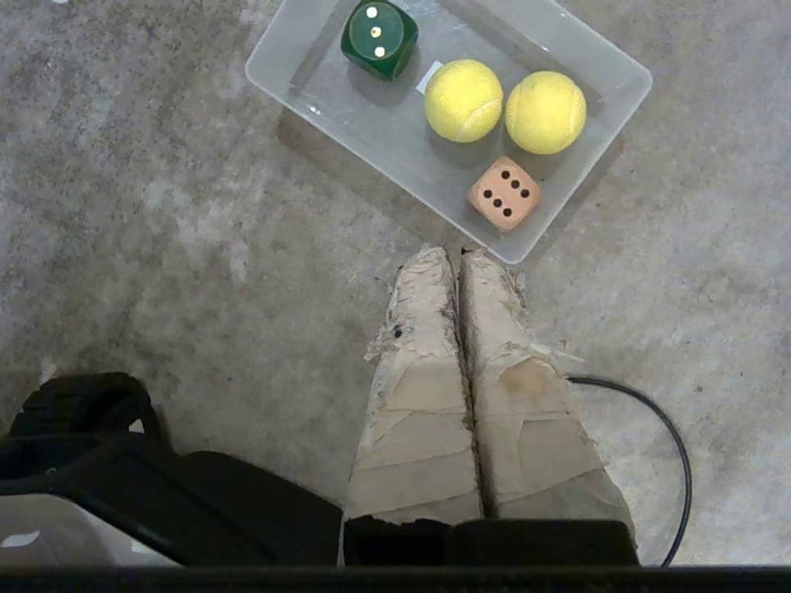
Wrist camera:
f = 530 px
Could you tell me whether the fuzzy yellow-green tennis ball at [463, 91] would fit into a gap 3.9 cm wide?
Nope
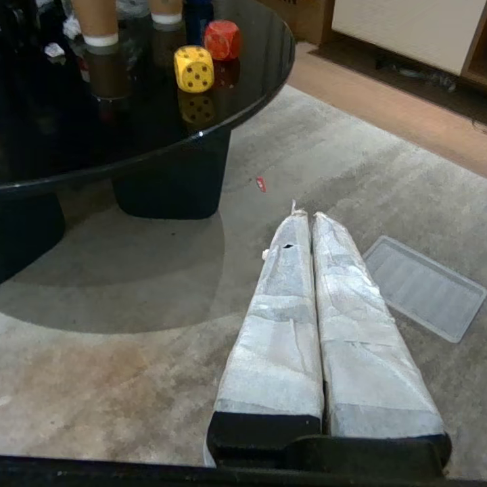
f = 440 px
Could you tell me whether the yellow die at [193, 61] would fit into a gap 4 cm wide?
Nope
